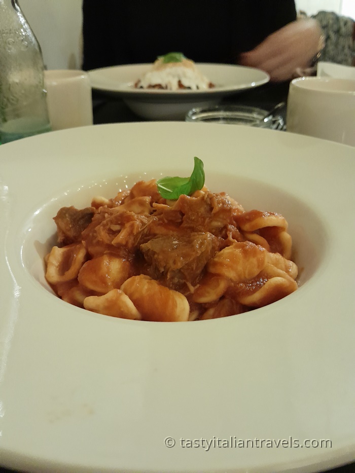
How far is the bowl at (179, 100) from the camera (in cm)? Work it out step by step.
Edge pixels: (90, 85), (268, 81)
Actual size ≈ 27.4 cm
Apparent size = √((268 - 90)² + (85 - 81)²) = 178 px
Focal length ≈ 360 px
Depth = focal length · actual size / apparent size = 360 · 27.4 / 178 = 55.4 cm
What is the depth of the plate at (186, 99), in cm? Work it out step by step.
Edge pixels: (89, 80), (269, 80)
Actual size ≈ 27.8 cm
Apparent size = 269 - 89 = 180 px
Depth = focal length · actual size / apparent size = 360 · 27.8 / 180 = 55.6 cm
